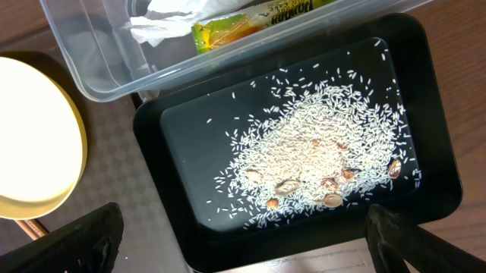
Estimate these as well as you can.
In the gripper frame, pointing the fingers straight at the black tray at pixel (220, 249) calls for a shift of 0.9 inches left and 6.6 inches down.
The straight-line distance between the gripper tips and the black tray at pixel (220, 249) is 8.4 inches.
